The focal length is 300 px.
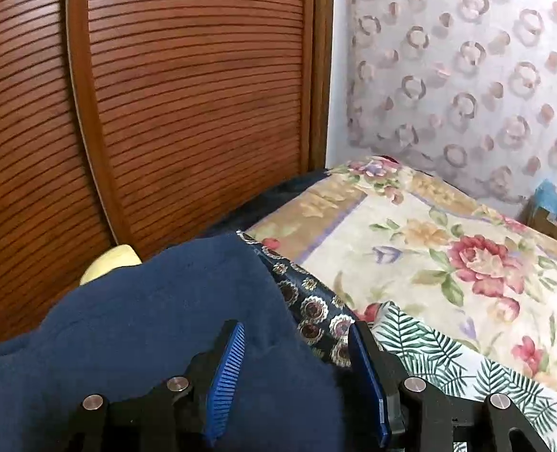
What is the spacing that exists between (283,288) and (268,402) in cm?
7.2

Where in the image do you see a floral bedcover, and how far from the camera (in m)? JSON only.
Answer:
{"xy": [466, 263], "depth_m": 0.694}

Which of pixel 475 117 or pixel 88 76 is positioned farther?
pixel 475 117

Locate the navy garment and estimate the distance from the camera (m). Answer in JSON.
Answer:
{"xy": [155, 310], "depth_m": 0.143}

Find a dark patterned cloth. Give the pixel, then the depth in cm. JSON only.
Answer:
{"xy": [313, 306], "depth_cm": 15.2}

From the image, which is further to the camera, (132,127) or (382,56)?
(382,56)

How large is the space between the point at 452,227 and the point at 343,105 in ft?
4.287

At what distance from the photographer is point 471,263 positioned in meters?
0.691

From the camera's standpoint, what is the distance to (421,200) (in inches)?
37.04

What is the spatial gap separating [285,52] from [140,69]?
46.9cm

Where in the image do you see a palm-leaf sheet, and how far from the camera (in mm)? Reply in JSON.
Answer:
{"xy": [466, 377], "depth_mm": 345}

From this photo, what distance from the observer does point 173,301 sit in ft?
0.487

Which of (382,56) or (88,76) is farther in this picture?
(382,56)

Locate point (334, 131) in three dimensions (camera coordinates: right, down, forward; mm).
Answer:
(375, -655, 1976)

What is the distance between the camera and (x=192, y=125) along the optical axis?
703mm

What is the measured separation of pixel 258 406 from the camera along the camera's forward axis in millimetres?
94

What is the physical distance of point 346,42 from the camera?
1622 mm

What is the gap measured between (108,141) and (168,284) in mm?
533

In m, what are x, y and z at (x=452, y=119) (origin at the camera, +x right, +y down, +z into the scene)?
(0.962, -0.629, 1.422)

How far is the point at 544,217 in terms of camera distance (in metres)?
1.074

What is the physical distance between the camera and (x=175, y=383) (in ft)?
0.243
